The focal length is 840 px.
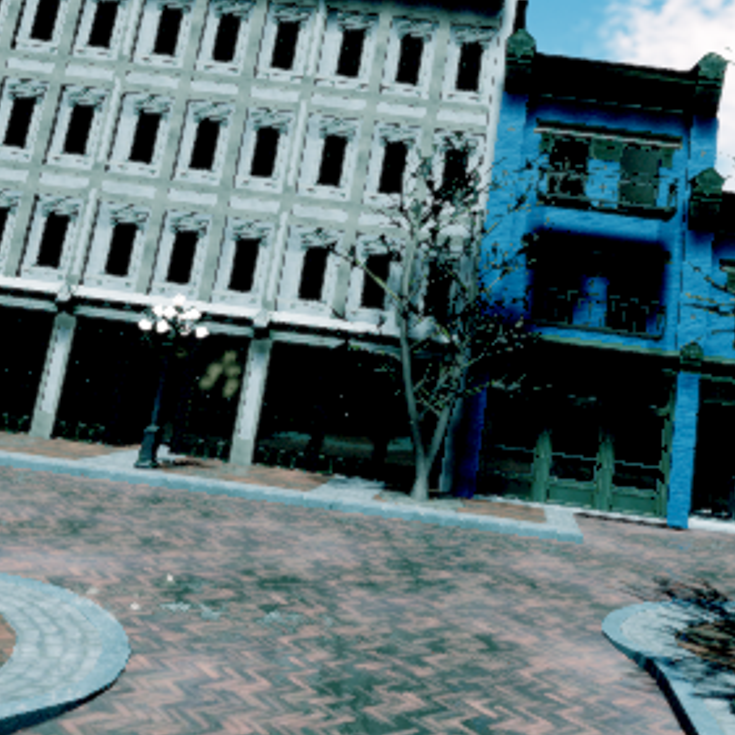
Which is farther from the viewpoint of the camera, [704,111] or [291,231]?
[291,231]

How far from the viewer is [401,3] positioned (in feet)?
70.0

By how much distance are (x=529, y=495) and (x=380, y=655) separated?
1160 centimetres

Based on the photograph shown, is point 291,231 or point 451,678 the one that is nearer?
point 451,678

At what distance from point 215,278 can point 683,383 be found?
1194cm

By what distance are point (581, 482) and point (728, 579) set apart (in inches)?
222

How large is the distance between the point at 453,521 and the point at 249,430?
6624mm

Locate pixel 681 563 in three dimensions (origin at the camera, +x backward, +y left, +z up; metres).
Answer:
(-15.82, -5.92, -3.58)

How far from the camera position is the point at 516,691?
8.58 meters

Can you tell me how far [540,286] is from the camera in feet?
67.3

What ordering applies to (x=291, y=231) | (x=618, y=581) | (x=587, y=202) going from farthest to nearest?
(x=291, y=231), (x=587, y=202), (x=618, y=581)

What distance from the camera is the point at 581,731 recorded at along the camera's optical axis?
7769 millimetres

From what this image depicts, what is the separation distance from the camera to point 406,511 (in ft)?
57.0

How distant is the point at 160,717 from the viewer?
7.39 metres

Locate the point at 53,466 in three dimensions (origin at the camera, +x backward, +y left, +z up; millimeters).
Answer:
(-18453, 6060, -1746)

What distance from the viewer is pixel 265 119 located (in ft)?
71.9

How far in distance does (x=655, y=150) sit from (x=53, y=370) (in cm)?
1613

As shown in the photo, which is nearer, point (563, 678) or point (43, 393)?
point (563, 678)

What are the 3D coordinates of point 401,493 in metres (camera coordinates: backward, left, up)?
(-19.84, -0.90, -2.67)

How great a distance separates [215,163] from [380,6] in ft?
19.8

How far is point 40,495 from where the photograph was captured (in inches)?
626

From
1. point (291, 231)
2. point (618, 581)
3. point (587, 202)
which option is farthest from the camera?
point (291, 231)

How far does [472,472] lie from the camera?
66.5ft
